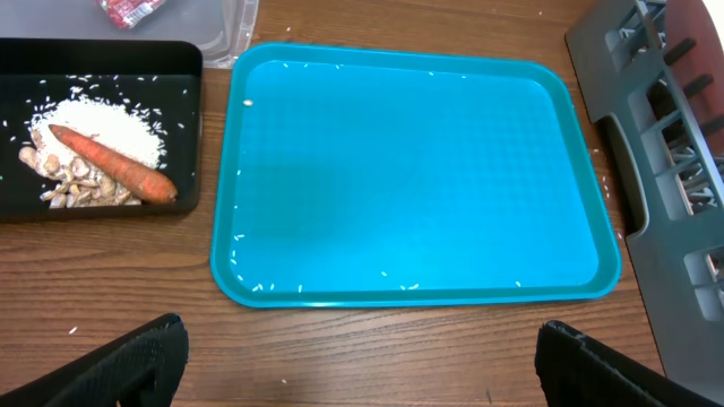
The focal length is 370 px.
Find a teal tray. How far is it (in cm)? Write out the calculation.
Location: (411, 198)
Opposite edges: (220, 175), (594, 175)
Span in the image = 594 - 220 = 374 px
True span ≈ 41.2 cm
Distance from the camera = focal length · true span / span in the image = 370 · 41.2 / 374 = 40.8 cm
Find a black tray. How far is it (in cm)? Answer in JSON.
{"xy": [39, 60], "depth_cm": 37.5}
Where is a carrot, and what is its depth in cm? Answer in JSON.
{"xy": [144, 181], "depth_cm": 32.7}
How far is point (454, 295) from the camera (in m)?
0.353
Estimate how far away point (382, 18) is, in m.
0.493
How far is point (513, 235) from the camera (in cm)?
39.2
